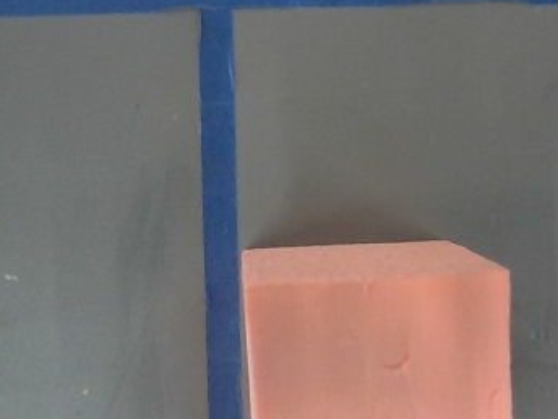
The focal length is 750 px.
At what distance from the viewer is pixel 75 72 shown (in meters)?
0.214

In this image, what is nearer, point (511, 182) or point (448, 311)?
point (448, 311)

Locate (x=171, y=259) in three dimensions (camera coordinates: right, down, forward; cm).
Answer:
(-3.1, 1.4, 21.8)

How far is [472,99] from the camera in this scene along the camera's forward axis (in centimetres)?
21.6

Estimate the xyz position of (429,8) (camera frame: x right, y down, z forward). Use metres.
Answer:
(0.043, -0.058, 0.214)

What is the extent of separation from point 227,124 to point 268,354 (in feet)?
0.260

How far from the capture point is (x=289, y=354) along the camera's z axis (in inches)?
6.29

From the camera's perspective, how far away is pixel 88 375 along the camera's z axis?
219 mm

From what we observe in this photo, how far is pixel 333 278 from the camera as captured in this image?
0.161 metres

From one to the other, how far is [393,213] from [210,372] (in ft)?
0.231

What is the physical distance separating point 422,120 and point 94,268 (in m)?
0.103

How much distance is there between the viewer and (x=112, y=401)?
0.220 metres

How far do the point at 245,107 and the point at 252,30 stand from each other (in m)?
0.022

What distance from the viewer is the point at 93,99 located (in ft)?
0.703

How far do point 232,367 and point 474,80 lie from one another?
10.9cm

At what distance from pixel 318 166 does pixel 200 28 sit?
0.169 ft

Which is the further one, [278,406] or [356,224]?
[356,224]

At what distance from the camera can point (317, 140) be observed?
21.6cm

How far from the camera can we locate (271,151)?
216 mm

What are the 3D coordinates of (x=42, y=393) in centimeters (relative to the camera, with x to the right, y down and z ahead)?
(-6.8, 5.3, 21.9)
